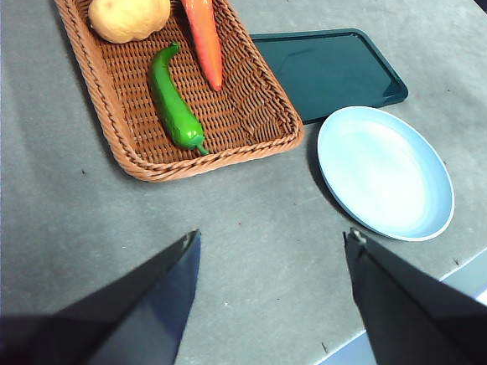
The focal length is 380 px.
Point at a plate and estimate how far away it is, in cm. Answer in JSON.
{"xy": [386, 176], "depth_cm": 51.1}
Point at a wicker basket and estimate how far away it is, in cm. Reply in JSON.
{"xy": [250, 120], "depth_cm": 44.8}
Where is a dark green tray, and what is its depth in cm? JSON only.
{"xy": [328, 71], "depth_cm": 58.3}
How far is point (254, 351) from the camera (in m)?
0.332
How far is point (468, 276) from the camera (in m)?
0.475
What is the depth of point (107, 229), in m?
0.339
